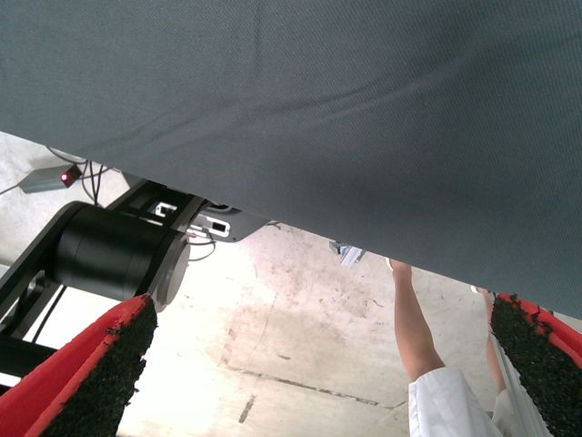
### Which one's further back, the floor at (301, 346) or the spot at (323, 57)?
The floor at (301, 346)

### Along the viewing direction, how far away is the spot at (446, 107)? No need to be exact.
Approximately 15 centimeters

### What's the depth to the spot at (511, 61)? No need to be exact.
Approximately 14 centimeters

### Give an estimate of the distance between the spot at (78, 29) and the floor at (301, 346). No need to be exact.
Approximately 190 centimeters

